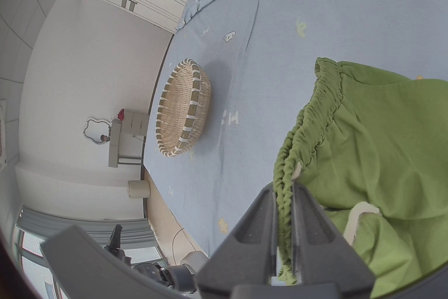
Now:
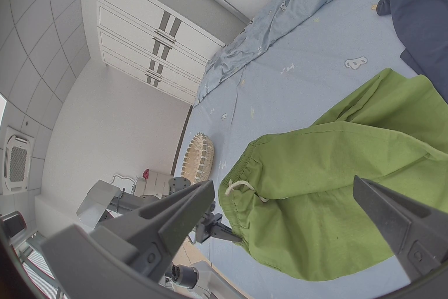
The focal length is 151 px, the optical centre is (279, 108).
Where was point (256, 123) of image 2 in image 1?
[317, 47]
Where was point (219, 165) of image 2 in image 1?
[223, 118]
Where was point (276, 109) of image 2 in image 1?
[372, 29]
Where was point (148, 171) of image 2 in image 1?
[123, 111]
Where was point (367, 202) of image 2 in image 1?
on the gripper
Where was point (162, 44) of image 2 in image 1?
out of view
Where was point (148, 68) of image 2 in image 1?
out of view
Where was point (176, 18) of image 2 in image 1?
out of view
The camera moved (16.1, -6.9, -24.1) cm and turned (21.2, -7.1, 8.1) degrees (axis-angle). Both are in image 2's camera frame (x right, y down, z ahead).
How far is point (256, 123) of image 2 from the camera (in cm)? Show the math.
In image 1: (317, 47)
Lens distortion: small
Without the rotation = (317, 47) rotated by (-21.2, 7.1, -8.1) degrees = (329, 99)
Parallax in x = 329 − 256 = 73 px
Pixels from centre = 329 − 279 = 50 px
Depth = (focal length × move right − pixels from centre × move ahead) ÷ parallax = (151 × 16.1 − 50 × (-24.1)) ÷ 73 = (2431.1 − (-1205)) ÷ 73 = 3636.1 ÷ 73 = 49.8 cm
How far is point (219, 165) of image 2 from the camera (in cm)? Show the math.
In image 1: (223, 118)
Lens distortion: too large to triangulate
Depth ≈ 54.8 cm
